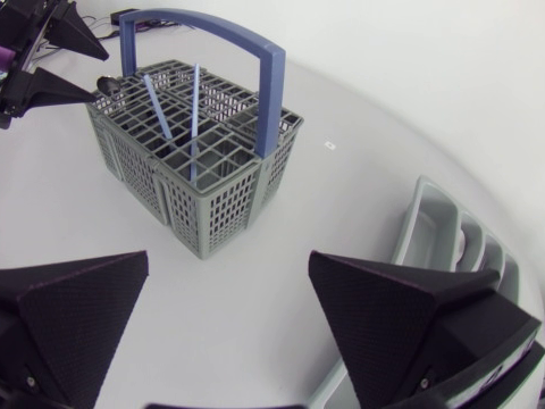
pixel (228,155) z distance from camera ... 20 cm.
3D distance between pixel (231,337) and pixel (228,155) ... 17 cm.
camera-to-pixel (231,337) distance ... 23 cm.
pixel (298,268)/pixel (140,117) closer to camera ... Pixel (140,117).
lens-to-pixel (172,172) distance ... 18 cm.
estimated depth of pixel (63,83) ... 15 cm.
